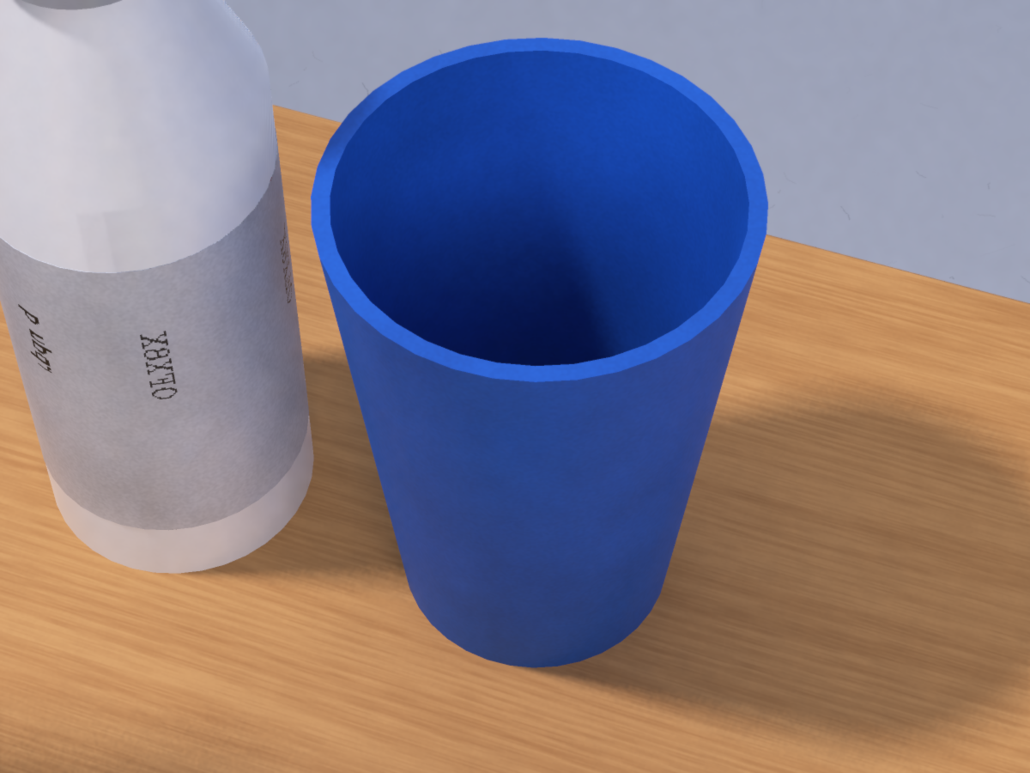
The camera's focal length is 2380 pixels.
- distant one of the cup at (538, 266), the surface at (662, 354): The cup at (538, 266)
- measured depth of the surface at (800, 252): 19.8 inches
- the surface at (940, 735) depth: 17.1 inches
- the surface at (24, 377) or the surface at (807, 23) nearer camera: The surface at (24, 377)
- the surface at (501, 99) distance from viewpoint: 15.9 inches
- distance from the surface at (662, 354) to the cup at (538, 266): 3.1 inches
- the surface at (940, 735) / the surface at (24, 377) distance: 7.0 inches
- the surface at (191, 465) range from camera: 16.9 inches
